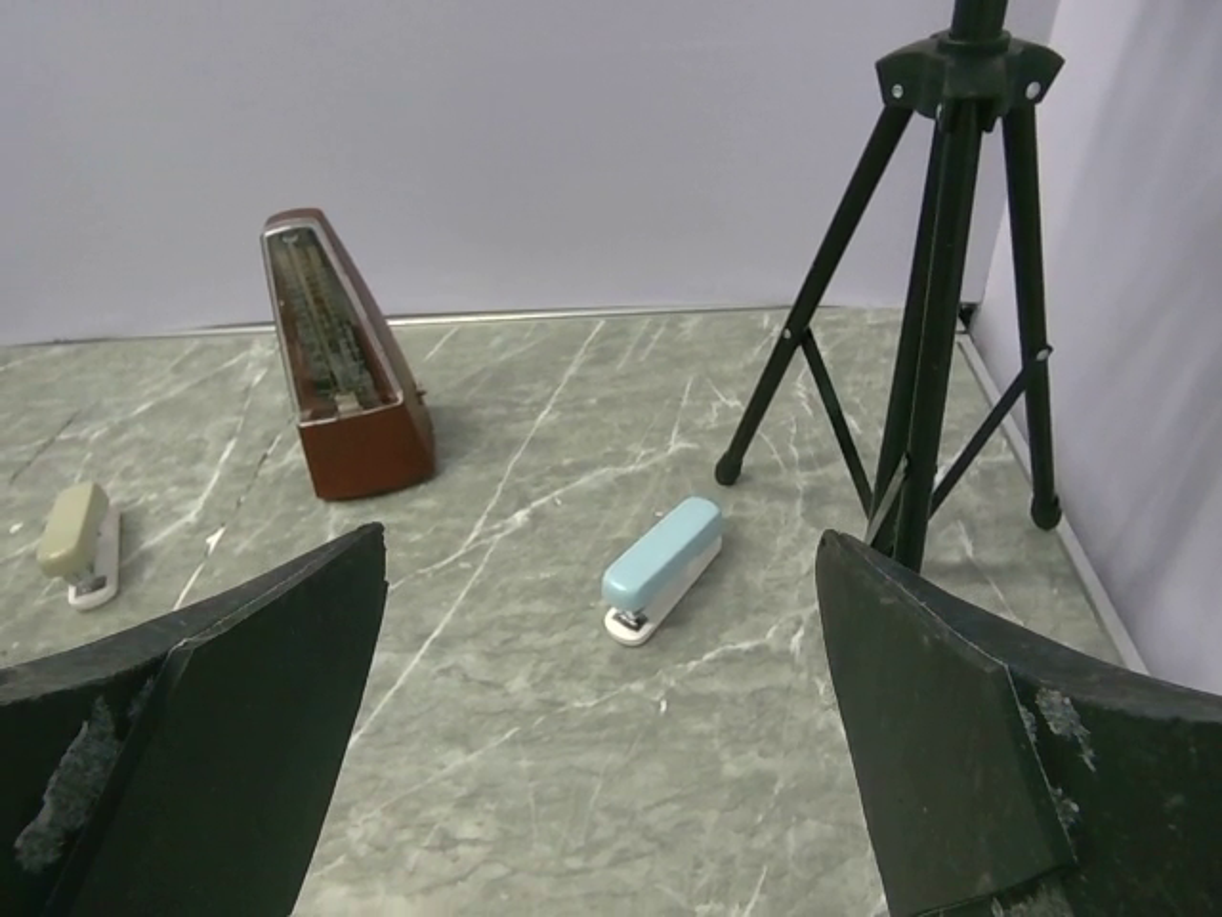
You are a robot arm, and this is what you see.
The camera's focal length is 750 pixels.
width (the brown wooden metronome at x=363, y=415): 77 millimetres
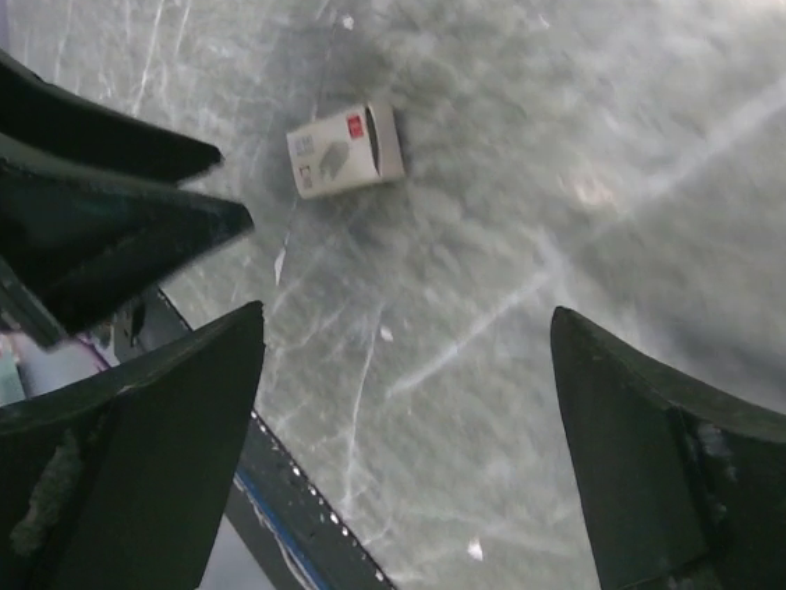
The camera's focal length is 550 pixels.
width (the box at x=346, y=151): 31 millimetres
